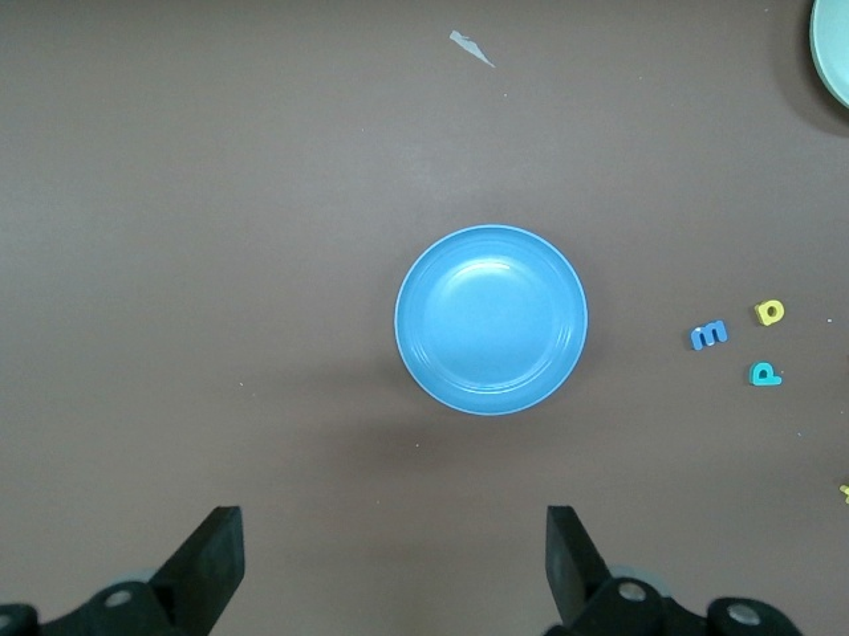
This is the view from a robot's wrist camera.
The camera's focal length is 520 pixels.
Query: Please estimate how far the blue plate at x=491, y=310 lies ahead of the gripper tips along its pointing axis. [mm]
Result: In the pointing direction, the distance still to close between the jaws and the blue plate at x=491, y=310 is 384 mm.
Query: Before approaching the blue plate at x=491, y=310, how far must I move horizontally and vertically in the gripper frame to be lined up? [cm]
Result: The alignment correction needed for the blue plate at x=491, y=310 in the gripper frame is 7.6 cm to the right and 4.3 cm up.
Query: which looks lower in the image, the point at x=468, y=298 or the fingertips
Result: In the image, the fingertips appear lower than the point at x=468, y=298.
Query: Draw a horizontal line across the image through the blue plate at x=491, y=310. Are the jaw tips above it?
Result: No.
